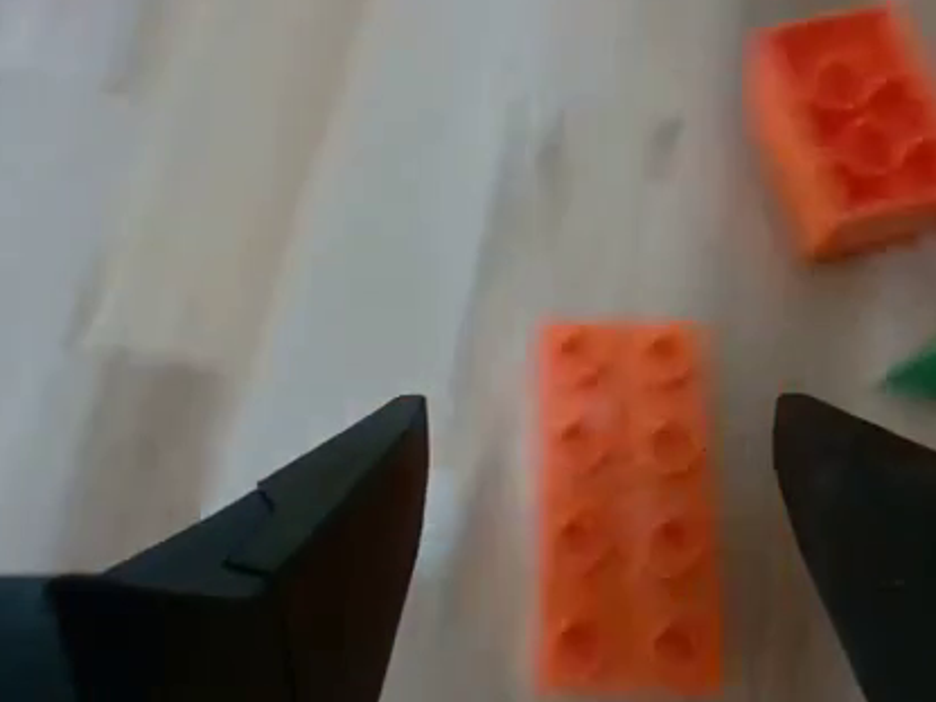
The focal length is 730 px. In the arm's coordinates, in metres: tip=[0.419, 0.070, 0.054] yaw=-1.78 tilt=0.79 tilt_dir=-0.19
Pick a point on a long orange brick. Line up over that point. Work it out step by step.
Long orange brick: pixel (628, 488)
Spot straight below the gripper: (593, 462)
Error right in the image ≈ 0.006 m
Error up in the image ≈ -0.004 m
Image right, in the arm's axes = (cos(yaw), sin(yaw)) = (cos(-1.78), sin(-1.78)) = (-0.208, -0.978)
Image up, in the arm's axes = (-sin(yaw), cos(yaw)) = (0.978, -0.208)
Move = error right · image right + error up · image up = 0.006 · (-0.208, -0.978) + (-0.004) · (0.978, -0.208) = (-0.005, -0.005) m
New position = tip + move = (0.419, 0.070) + (-0.005, -0.005) = (0.414, 0.065) m
Distance to move = √((-0.005)² + (-0.005)²) = 0.007 m
Already lined up (within 0.02 m)? 0.007 < 0.02, so yes
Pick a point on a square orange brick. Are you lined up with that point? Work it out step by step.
Square orange brick: pixel (862, 125)
Spot straight below the gripper: (593, 462)
Error right in the image ≈ 0.058 m
Error up in the image ≈ 0.069 m
Image right, in the arm's axes = (cos(yaw), sin(yaw)) = (cos(-1.78), sin(-1.78)) = (-0.208, -0.978)
Image up, in the arm's axes = (-sin(yaw), cos(yaw)) = (0.978, -0.208)
Move = error right · image right + error up · image up = 0.058 · (-0.208, -0.978) + 0.069 · (0.978, -0.208) = (0.055, -0.071) m
New position = tip + move = (0.419, 0.070) + (0.055, -0.071) = (0.474, -0.001) m
Distance to move = √(0.055² + (-0.071)²) = 0.090 m
Lined up (within 0.02 m)? 0.090 ≥ 0.02, so no
